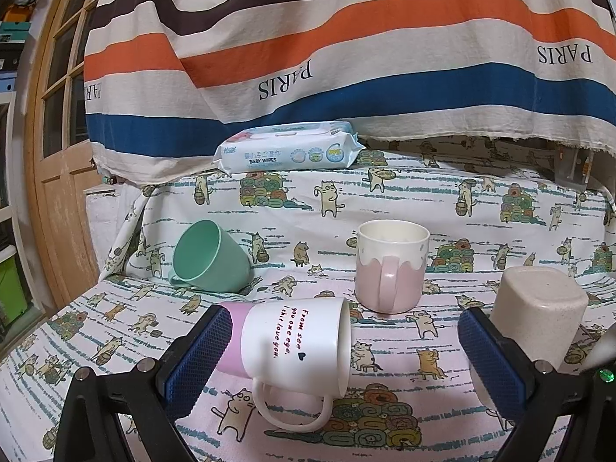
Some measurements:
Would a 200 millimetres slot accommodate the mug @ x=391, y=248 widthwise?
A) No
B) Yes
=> B
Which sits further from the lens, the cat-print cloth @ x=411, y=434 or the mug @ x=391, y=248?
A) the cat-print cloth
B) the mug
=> B
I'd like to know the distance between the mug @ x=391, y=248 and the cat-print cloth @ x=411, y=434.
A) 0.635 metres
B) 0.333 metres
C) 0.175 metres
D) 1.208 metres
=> C
